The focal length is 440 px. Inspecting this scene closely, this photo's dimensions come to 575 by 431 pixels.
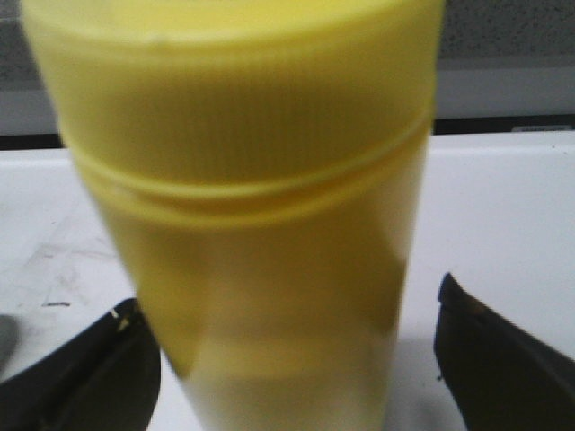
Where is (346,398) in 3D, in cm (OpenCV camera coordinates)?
(1.6, 4.9, 11.4)

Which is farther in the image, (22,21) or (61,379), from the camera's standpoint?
(22,21)

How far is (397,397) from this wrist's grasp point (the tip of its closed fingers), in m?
0.091

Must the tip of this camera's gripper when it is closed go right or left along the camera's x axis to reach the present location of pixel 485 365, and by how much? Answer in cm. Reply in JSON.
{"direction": "right", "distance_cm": 3.7}

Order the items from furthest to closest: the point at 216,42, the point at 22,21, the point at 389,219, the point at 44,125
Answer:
the point at 44,125, the point at 22,21, the point at 389,219, the point at 216,42

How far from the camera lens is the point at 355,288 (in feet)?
0.291

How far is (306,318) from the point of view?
3.41 inches

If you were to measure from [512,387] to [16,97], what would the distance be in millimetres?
341

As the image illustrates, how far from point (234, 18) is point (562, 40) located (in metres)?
0.259

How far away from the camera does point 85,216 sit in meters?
0.276

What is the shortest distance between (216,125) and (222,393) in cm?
7.0

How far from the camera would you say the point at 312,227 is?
7.5 centimetres

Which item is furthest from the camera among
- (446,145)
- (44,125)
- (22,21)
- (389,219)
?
(44,125)

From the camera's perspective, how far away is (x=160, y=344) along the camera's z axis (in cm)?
10.4

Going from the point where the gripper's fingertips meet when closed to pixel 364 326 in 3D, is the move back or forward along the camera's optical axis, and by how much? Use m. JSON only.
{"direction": "back", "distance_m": 0.018}

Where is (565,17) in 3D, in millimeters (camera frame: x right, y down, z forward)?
(157, -105, 249)

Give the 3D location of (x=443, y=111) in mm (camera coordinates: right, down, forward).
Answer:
(109, -64, 305)

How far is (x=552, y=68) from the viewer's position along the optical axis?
275mm

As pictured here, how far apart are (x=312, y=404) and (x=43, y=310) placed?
17.3 centimetres

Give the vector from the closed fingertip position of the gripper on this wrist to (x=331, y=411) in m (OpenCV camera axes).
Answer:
(0.009, 0.021, -0.002)

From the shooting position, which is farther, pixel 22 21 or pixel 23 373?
pixel 22 21

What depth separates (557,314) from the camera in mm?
204

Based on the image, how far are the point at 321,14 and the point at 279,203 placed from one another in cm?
3.1

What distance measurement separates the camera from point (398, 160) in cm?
8.2

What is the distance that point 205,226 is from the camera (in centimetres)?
7.3

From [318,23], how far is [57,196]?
10.74 inches

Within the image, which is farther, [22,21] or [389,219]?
[22,21]
